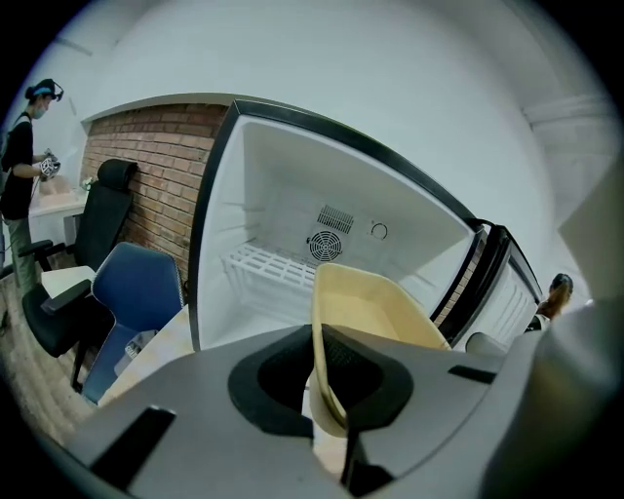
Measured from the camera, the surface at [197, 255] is 18cm away.
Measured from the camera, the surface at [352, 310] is 18cm away.
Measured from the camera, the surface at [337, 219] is 38cm away.
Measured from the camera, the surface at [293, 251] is 39cm away.
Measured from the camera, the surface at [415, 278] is 26cm away.
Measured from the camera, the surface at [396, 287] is 17cm away.
